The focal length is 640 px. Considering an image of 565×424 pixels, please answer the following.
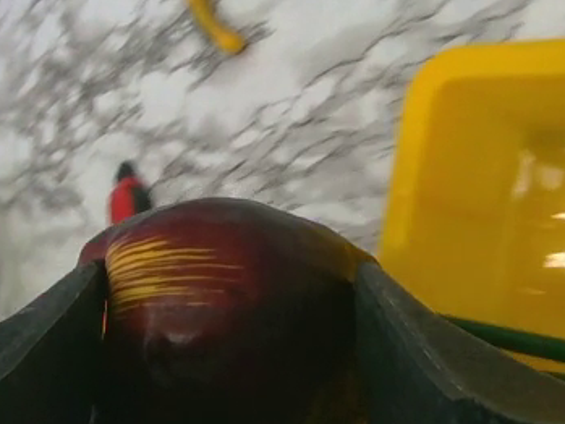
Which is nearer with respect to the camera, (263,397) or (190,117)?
(263,397)

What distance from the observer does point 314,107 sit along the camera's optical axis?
32.2cm

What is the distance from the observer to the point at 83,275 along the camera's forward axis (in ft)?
0.428

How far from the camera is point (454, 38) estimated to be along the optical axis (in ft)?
0.897

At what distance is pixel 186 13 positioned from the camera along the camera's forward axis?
0.409 metres

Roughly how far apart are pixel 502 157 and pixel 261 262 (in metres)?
0.133

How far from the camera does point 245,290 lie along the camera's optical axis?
0.126m

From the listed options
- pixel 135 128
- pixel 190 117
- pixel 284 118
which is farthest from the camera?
pixel 135 128

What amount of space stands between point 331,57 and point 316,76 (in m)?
0.012

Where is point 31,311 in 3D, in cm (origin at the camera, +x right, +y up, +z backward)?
(-4.4, -1.7, -10.9)

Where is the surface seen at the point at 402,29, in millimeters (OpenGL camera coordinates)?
(55, 84, -292)

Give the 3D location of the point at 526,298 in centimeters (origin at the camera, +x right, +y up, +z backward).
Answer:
(8.9, -3.1, -23.4)

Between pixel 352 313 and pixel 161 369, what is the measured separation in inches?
1.68

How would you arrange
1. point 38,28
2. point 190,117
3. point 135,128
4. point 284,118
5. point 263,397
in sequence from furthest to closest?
point 38,28 → point 135,128 → point 190,117 → point 284,118 → point 263,397

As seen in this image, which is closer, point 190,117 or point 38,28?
point 190,117

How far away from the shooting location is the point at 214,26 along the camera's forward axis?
1.198 feet

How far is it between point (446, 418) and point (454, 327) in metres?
0.029

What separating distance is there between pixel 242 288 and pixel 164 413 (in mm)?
28

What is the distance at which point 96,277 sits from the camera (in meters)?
0.131

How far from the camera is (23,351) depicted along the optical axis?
0.092 m

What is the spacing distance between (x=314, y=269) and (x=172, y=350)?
3.4 centimetres

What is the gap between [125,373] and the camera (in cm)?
12.3

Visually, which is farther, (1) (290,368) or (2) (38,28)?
(2) (38,28)
